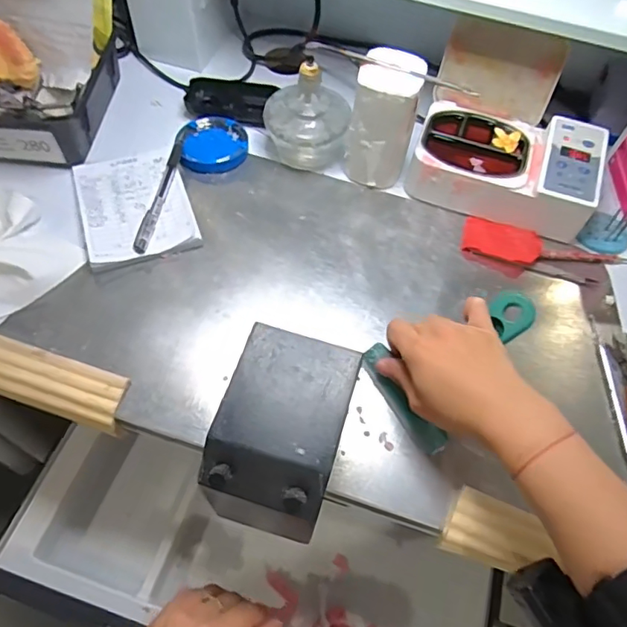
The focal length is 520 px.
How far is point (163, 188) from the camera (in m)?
0.531
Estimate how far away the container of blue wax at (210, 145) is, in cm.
57.8
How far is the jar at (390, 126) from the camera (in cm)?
53.0
